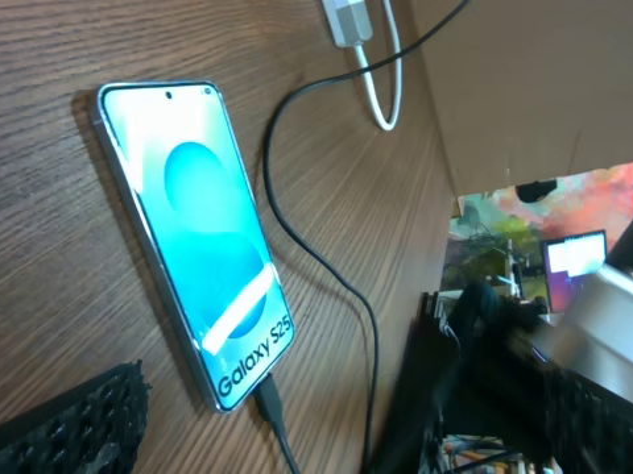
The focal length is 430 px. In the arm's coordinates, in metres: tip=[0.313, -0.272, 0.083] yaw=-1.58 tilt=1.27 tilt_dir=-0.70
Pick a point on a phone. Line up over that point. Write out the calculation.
Phone: pixel (161, 123)
Spot straight below the gripper: (71, 390)
Offset right in the picture ≈ 0.006 m
Offset up in the picture ≈ 0.104 m
Picture right, in the arm's axes = (cos(yaw), sin(yaw)) = (cos(-1.58), sin(-1.58)) = (-0.009, -1.000)
Picture up, in the arm's axes = (-sin(yaw), cos(yaw)) = (1.000, -0.009)
Move = offset right · picture right + offset up · picture up = 0.006 · (-0.009, -1.000) + 0.104 · (1.000, -0.009) = (0.104, -0.007) m
Target = tip + move = (0.313, -0.272) + (0.104, -0.007) = (0.417, -0.279) m
Length of the move = √(0.104² + (-0.007)²) = 0.104 m
Already lined up (within 0.02 m)? 0.104 ≥ 0.02, so no
